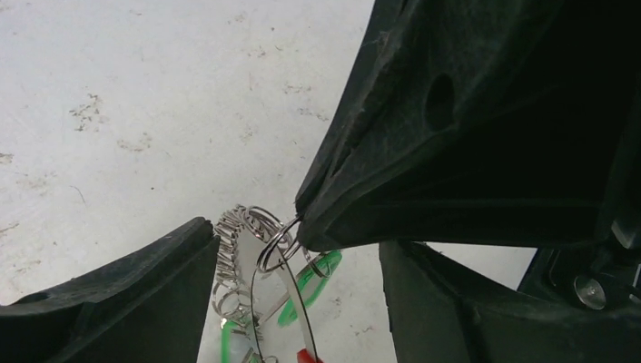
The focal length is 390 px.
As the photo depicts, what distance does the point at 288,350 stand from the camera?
0.259 meters

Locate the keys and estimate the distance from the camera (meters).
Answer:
(233, 350), 0.249 meters

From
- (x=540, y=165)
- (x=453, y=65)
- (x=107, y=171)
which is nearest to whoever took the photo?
(x=453, y=65)

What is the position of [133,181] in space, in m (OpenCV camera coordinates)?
(-0.139, 0.000, 0.287)

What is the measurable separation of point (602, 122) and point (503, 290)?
38 mm

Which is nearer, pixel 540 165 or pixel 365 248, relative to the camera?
pixel 540 165

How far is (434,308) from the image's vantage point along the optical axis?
0.259ft

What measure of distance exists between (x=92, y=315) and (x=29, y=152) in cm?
27.7

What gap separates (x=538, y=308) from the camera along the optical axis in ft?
0.230

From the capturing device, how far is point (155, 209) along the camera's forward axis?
28.1 cm

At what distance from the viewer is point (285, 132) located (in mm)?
349

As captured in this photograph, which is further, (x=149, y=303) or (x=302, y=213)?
(x=302, y=213)

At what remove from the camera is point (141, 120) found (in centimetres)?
31.5

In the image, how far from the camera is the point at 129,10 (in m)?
0.371

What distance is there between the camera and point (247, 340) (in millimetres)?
255

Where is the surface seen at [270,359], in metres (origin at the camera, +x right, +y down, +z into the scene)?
(-0.033, 0.116, 0.253)

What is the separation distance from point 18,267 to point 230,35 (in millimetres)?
270

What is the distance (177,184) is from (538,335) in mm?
285
